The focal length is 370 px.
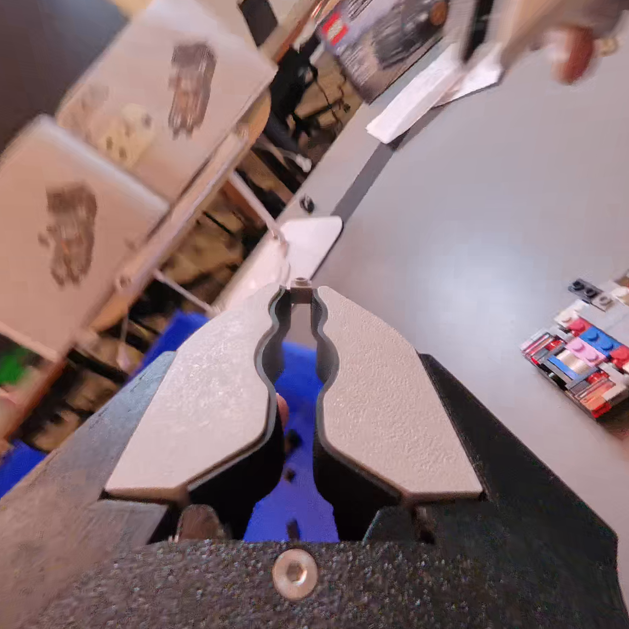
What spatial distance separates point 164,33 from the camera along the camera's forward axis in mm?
352

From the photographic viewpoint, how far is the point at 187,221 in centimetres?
38.8

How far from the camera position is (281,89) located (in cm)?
174.6

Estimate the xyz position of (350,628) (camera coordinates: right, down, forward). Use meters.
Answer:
(0.004, 0.037, 0.044)

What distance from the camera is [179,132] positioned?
14.13 inches

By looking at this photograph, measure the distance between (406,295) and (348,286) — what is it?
0.255 ft

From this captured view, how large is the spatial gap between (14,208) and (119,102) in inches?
5.34

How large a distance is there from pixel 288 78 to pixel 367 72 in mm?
1411

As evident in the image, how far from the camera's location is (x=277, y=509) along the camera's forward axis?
0.918 ft

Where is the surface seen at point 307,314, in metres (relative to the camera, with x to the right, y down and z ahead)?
(-0.009, 0.000, 0.405)

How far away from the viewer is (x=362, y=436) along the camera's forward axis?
2.87 inches

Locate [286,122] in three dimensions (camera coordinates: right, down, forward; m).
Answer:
(-0.227, -1.485, 2.878)

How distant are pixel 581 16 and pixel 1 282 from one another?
1.394ft

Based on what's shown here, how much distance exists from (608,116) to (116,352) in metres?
3.28

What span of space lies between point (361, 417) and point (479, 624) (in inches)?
1.46

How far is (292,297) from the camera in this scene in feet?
0.42

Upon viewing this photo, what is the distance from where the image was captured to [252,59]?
37.6 cm

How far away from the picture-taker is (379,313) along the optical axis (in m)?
0.33
